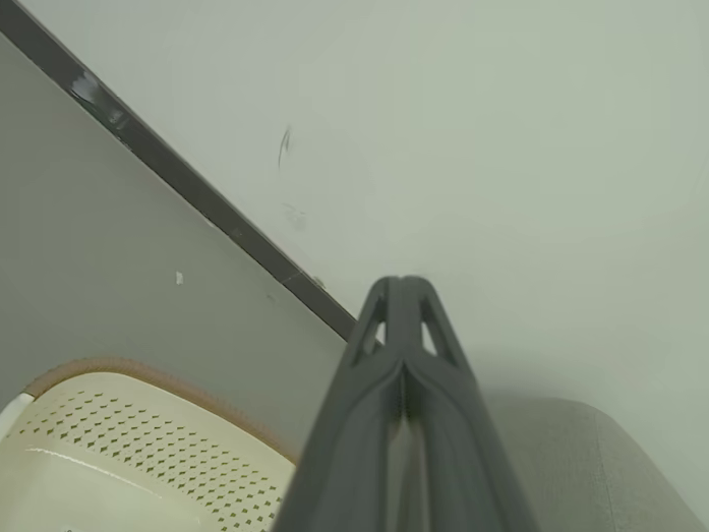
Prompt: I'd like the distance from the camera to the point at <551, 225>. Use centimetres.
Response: 57.9 centimeters

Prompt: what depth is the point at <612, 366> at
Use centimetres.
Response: 71.5 centimeters

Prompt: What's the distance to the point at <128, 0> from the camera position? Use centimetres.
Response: 52.3 centimeters

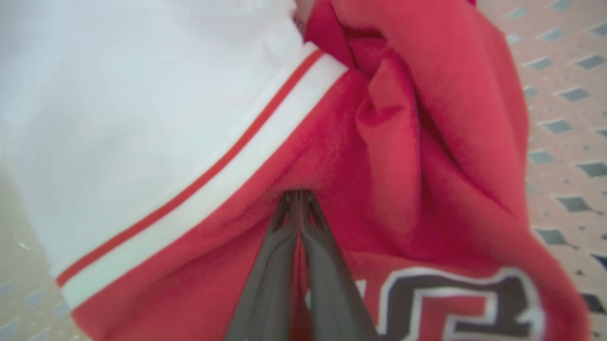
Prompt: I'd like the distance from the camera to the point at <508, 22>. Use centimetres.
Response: 17.5 centimeters

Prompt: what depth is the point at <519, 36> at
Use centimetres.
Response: 17.3 centimeters

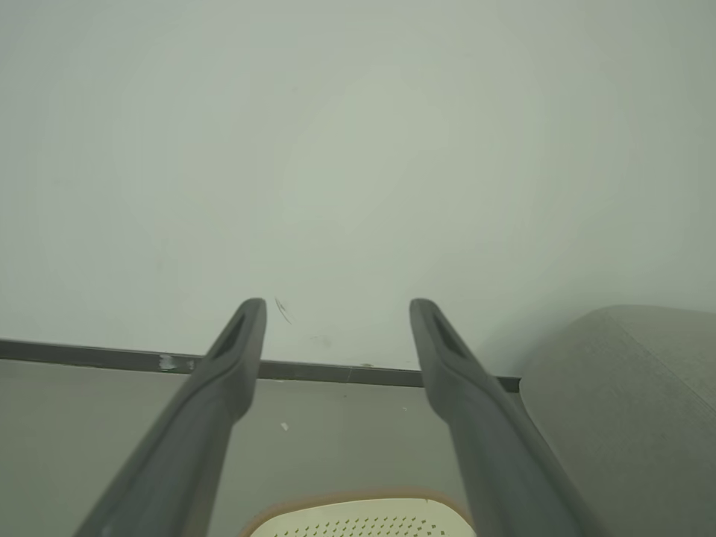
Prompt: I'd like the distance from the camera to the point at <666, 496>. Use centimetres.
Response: 40.0 centimeters

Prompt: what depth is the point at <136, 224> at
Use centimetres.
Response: 50.0 centimeters

